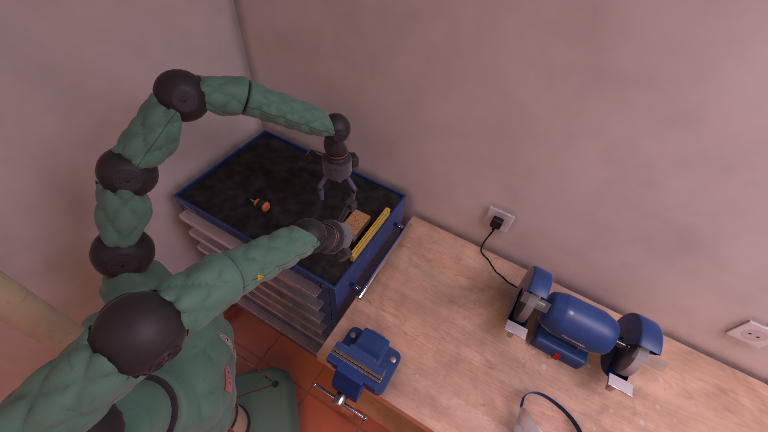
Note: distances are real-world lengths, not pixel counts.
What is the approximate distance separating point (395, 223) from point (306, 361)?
99.6 cm

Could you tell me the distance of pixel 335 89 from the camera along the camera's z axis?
1.142 m

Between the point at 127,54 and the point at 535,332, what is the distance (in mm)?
1373

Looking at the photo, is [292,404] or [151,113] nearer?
[151,113]

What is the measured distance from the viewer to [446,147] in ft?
3.507

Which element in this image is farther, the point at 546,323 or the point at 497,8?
the point at 546,323

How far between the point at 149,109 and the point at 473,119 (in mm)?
761

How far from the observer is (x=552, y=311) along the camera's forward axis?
3.091 ft

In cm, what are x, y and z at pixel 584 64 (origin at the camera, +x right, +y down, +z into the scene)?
(43.2, -32.7, 74.4)

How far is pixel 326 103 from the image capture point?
1.204m

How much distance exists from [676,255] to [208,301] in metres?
1.116

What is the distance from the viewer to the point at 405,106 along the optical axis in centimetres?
104.6

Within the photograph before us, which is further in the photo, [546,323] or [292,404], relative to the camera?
[292,404]

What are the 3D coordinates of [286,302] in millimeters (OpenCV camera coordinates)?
(-346, 307, 1223)

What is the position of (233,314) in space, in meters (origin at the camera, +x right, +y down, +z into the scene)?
(-0.837, 0.548, 1.918)

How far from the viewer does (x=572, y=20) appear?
2.312 feet

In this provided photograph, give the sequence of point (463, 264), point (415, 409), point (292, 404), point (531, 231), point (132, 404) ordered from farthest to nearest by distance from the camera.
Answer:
point (292, 404)
point (463, 264)
point (531, 231)
point (415, 409)
point (132, 404)

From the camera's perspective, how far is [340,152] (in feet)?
3.002

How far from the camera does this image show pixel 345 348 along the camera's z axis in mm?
872

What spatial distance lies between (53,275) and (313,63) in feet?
3.240

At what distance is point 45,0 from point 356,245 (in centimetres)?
91.1

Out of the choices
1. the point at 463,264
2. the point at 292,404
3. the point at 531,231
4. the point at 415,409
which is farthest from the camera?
the point at 292,404

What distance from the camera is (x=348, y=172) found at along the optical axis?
98.6 cm
